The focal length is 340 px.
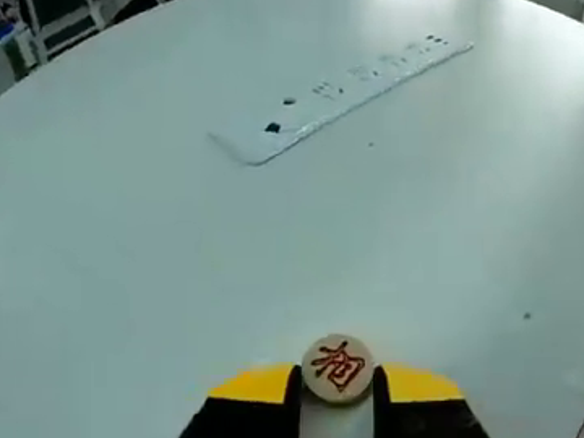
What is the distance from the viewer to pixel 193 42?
38.8 centimetres

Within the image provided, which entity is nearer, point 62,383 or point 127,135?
point 62,383

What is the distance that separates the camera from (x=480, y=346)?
0.127 meters

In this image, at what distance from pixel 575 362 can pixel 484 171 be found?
131mm

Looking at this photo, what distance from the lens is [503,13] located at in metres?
0.411

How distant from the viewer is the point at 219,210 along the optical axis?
19.7 centimetres

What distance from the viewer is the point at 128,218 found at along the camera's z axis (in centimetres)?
20.2

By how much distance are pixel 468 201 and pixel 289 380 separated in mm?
142

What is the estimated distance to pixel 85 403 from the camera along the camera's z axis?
12.9cm

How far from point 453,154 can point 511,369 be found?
0.141 meters

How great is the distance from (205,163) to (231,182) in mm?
31

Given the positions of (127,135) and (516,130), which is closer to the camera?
(516,130)

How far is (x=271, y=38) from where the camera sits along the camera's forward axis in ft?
1.181

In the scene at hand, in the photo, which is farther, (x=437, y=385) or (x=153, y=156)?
(x=153, y=156)

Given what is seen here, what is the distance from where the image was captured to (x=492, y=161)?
0.645 ft

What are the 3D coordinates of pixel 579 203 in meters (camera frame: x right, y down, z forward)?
(0.187, -0.009, 0.165)

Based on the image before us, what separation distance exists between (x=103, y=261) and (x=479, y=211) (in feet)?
0.730

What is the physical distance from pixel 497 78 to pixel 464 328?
10.19 inches

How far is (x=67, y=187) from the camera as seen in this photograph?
9.19 inches

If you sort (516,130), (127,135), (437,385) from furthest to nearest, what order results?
(127,135) > (516,130) > (437,385)

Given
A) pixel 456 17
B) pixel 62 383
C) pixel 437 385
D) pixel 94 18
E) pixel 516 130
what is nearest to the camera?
pixel 437 385

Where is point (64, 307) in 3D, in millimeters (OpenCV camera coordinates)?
(-136, 52, 165)

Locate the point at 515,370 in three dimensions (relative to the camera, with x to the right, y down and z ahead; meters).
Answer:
(0.096, 0.069, 0.116)
